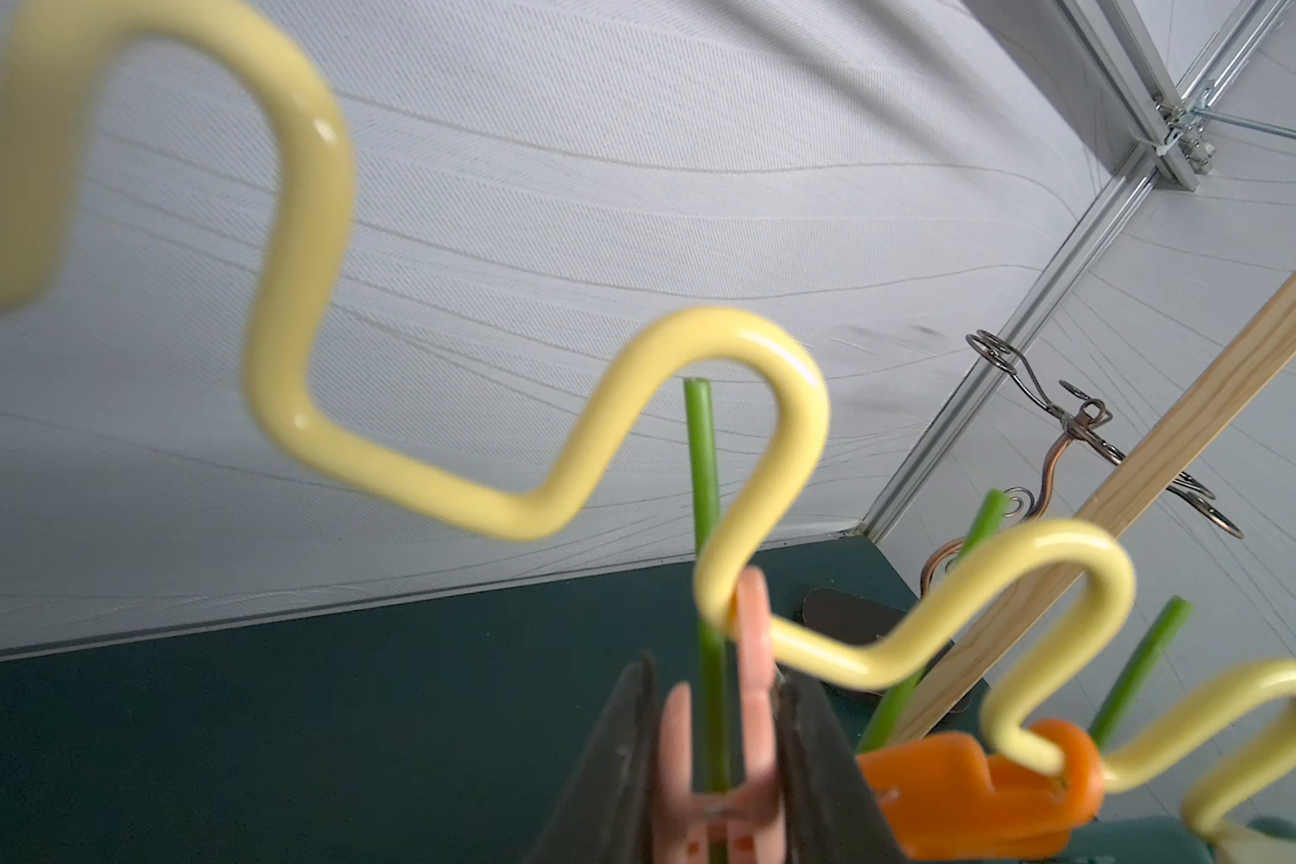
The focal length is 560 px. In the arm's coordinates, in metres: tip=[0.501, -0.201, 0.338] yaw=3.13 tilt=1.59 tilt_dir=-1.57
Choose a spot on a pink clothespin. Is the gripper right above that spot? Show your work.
Pink clothespin: at (744, 814)
Where the gripper would land: (723, 701)
Error right in the image ≈ -0.001 m
Error up in the image ≈ -0.022 m
Image right, in the arm's axes = (cos(yaw), sin(yaw)) = (cos(3.13), sin(3.13)) = (-1.000, 0.012)
Image up, in the arm's axes = (-sin(yaw), cos(yaw)) = (-0.012, -1.000)
Move = error right × image right + error up × image up = -0.001 × (-1.000, 0.012) + (-0.022) × (-0.012, -1.000) = (0.001, 0.022) m
New position = tip + move = (0.501, -0.201) + (0.001, 0.022) = (0.502, -0.179) m
Distance to move = √(0.001² + 0.022²) = 0.022 m
Lined up (within 0.02 m)? 0.022 ≥ 0.02, so no
